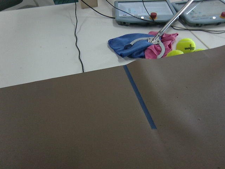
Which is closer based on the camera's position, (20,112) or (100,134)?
(100,134)

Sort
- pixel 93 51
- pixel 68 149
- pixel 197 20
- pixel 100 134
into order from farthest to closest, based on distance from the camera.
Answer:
pixel 197 20
pixel 93 51
pixel 100 134
pixel 68 149

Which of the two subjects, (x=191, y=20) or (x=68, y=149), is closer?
(x=68, y=149)

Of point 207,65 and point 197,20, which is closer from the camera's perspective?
point 207,65

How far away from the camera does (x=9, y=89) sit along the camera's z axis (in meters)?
0.400

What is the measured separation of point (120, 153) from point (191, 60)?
0.349 m

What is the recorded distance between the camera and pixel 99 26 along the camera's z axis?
82.4 cm

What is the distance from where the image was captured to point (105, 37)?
2.504ft

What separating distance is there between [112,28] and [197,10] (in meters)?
0.432

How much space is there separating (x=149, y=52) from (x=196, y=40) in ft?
0.782

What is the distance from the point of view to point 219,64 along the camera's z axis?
1.536 feet

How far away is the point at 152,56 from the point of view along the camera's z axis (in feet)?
2.066

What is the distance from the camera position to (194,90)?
40.2 cm

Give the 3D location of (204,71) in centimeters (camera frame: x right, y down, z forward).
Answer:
(25.2, -3.8, 45.0)

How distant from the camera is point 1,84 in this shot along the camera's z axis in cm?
56.6

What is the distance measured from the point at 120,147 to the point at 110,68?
22.2cm

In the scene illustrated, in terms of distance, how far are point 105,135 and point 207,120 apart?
8.55 inches

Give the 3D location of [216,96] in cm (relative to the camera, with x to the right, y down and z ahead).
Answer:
(24.7, 2.6, 39.0)

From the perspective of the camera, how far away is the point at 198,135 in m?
0.321

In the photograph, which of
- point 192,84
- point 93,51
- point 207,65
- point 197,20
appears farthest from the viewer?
point 197,20

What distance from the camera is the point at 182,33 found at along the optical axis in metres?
0.752

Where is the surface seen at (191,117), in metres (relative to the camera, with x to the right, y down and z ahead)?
(0.167, 0.069, 0.348)

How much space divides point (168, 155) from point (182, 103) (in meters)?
0.129
